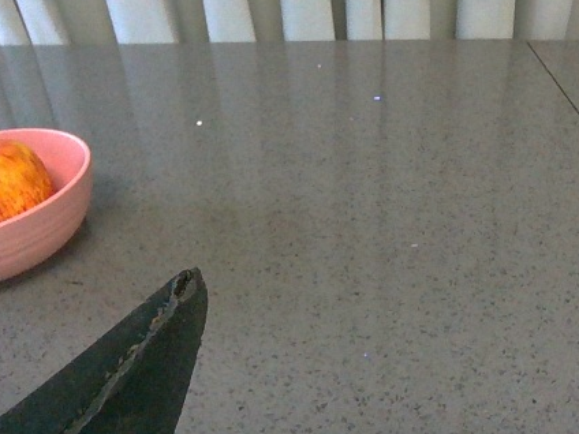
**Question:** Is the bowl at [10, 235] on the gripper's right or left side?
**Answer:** left

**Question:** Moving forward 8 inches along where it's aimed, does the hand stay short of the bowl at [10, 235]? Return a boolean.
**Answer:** false

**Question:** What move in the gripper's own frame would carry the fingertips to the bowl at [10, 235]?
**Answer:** left by 8.2 inches; down by 4.7 inches; forward by 6.4 inches

